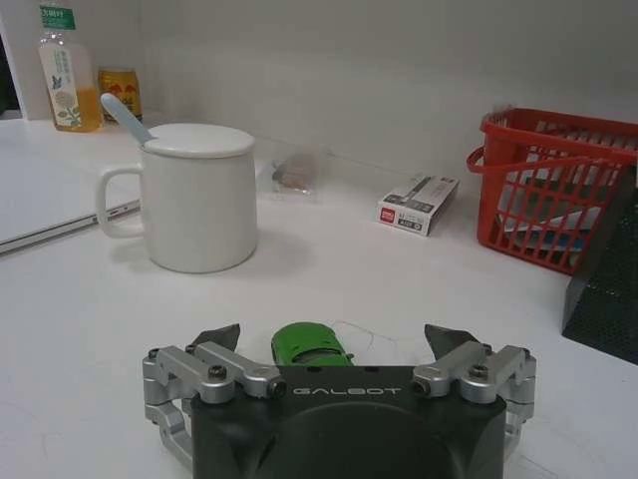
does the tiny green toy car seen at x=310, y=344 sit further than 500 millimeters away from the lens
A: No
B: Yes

A

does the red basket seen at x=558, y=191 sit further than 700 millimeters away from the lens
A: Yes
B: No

B

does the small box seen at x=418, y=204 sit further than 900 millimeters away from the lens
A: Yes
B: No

B

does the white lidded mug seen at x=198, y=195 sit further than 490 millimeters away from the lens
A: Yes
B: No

B

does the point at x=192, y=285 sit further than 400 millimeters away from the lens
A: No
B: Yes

A

